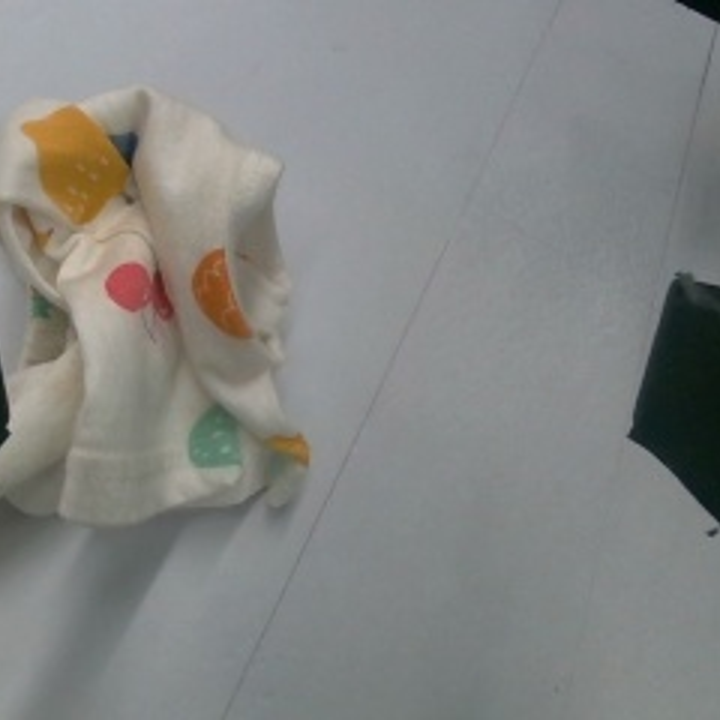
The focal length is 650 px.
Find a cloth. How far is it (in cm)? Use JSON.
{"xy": [127, 196], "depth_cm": 18.1}
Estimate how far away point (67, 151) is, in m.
0.160
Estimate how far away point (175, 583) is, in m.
0.185
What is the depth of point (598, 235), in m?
0.290
